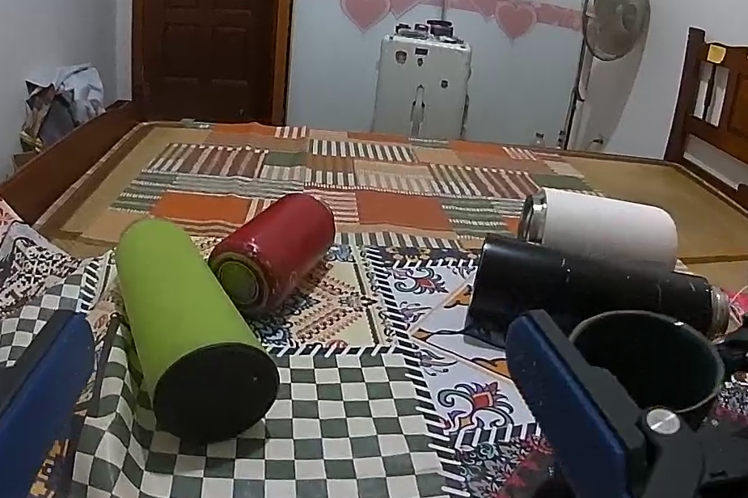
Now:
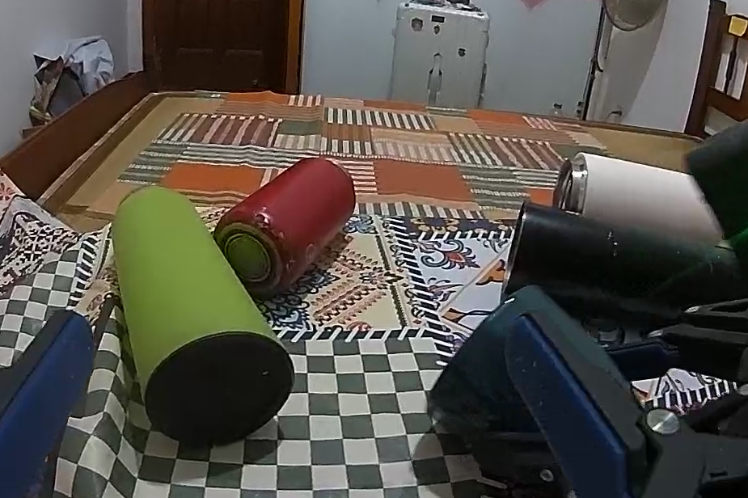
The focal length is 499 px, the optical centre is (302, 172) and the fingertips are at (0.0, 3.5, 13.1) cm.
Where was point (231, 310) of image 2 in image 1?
[225, 326]
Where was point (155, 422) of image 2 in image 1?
[161, 421]
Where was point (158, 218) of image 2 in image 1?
[158, 246]
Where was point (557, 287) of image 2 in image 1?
[515, 309]
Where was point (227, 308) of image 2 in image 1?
[221, 324]
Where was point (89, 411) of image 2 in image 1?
[103, 411]
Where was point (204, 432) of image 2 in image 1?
[202, 430]
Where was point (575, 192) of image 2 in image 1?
[535, 223]
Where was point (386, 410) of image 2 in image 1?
[359, 414]
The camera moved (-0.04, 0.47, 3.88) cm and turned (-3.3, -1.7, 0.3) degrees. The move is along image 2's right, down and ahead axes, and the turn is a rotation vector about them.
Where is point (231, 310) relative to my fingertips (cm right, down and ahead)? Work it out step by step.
Same point in image 1: (225, 326)
Lens distortion: too large to triangulate
Depth ≈ 19.4 cm
Right of the camera ≈ -2.8 cm
Down from the camera ≈ 5.6 cm
Offset = (right, down, depth) - fingertips = (-2.8, 5.6, 19.4) - (0.0, 3.5, 13.1) = (-2.8, 2.1, 6.3) cm
Between the fingers? no
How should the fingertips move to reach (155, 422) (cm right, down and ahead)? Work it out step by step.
Same point in image 1: (161, 421)
Lens distortion: too large to triangulate
Depth ≈ 17.6 cm
Right of the camera ≈ -5.9 cm
Down from the camera ≈ 10.1 cm
Offset = (right, down, depth) - fingertips = (-5.9, 10.1, 17.6) - (0.0, 3.5, 13.1) = (-5.9, 6.6, 4.5) cm
Between the fingers? no
